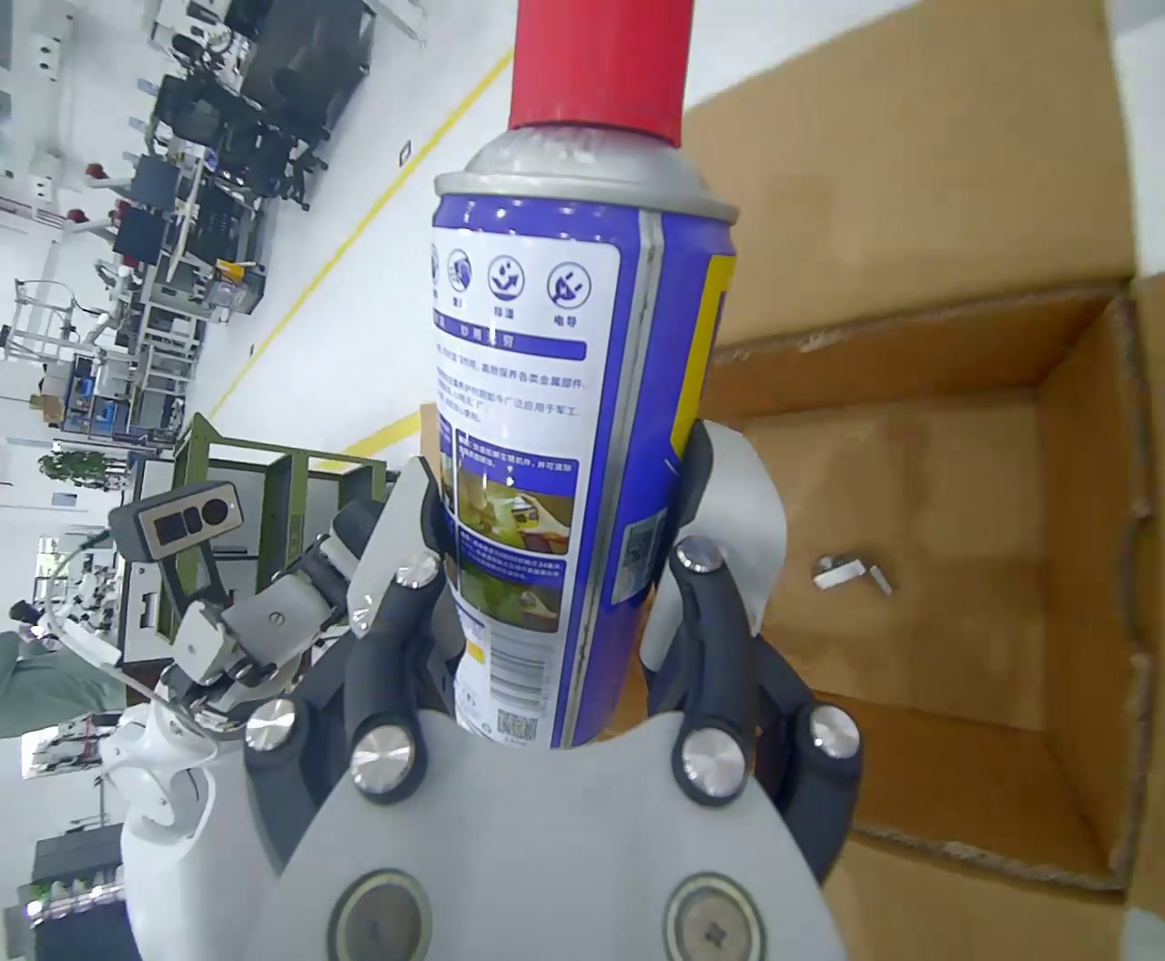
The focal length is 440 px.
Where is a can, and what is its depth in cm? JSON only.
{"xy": [563, 364], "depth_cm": 7.8}
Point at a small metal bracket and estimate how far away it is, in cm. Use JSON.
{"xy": [850, 572], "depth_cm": 30.4}
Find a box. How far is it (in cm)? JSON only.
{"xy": [909, 182], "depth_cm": 16.3}
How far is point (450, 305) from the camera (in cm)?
8.1
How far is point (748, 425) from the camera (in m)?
0.37
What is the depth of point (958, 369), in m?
0.23
